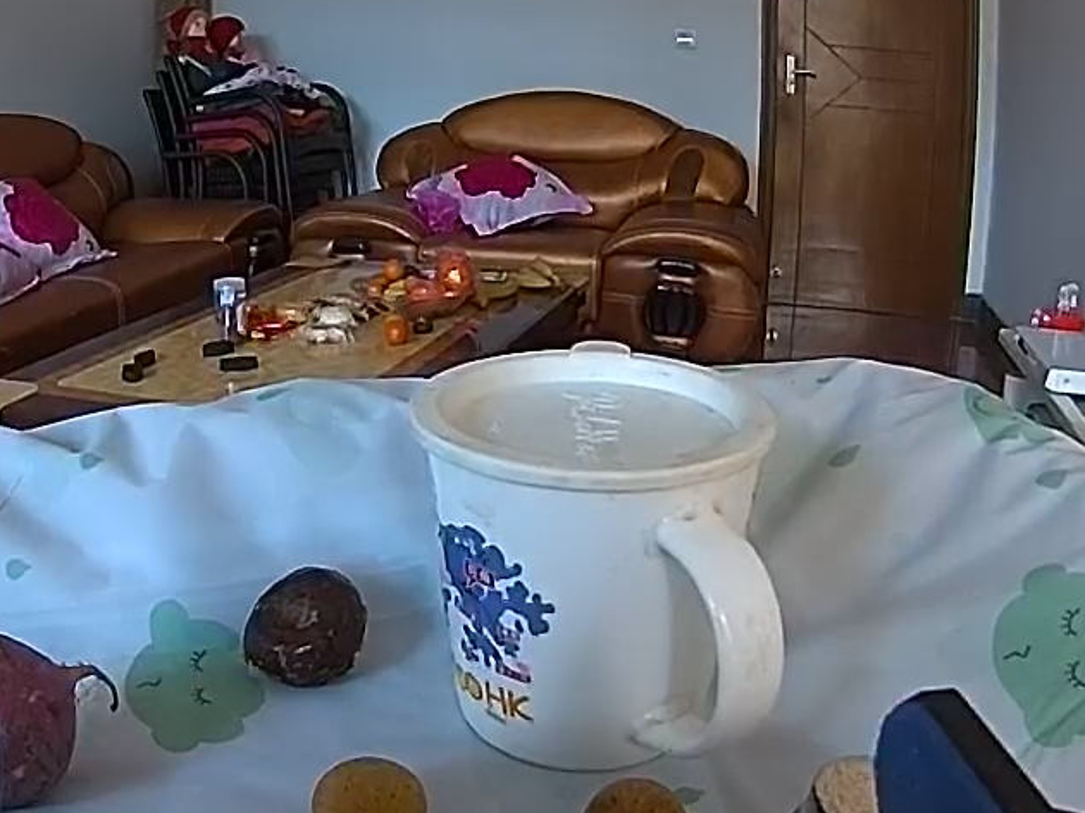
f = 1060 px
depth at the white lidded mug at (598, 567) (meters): 0.25
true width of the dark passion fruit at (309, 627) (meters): 0.04
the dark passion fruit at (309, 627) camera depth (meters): 0.32
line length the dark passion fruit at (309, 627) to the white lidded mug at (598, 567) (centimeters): 11
